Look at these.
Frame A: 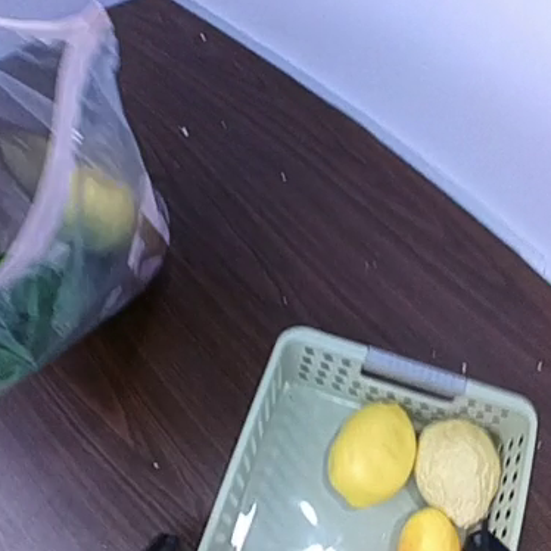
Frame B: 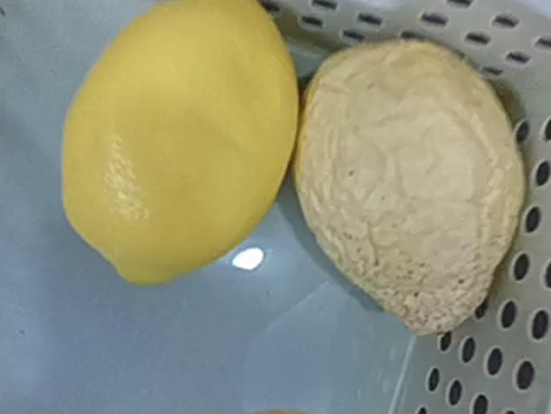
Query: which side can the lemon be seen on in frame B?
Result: left
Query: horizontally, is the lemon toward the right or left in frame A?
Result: right
